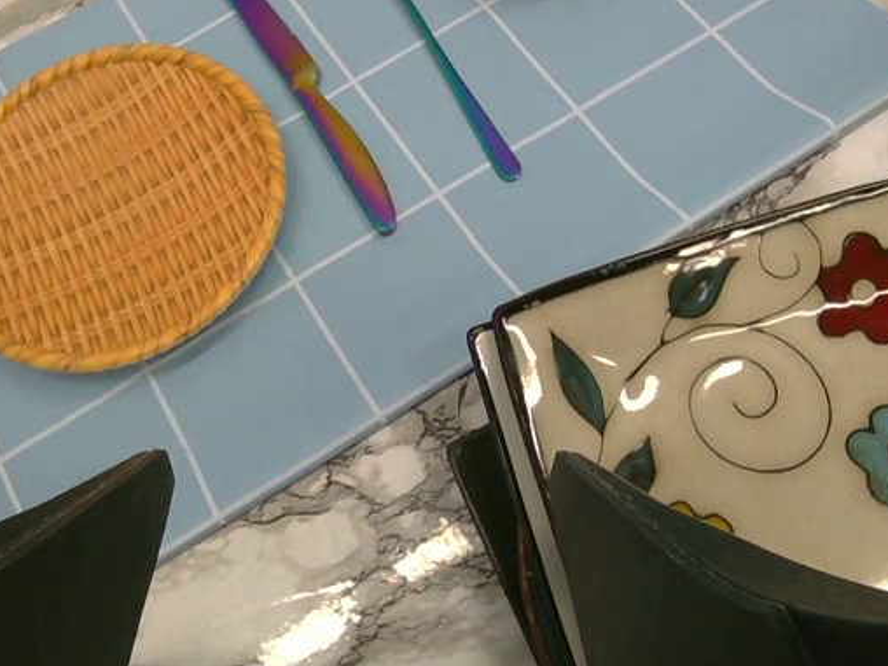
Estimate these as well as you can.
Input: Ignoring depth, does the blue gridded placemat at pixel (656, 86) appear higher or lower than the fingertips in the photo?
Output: higher
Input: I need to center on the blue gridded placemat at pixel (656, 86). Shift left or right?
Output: right
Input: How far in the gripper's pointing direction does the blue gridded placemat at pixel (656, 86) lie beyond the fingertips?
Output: 0.249 m
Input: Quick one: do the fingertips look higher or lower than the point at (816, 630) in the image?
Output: higher
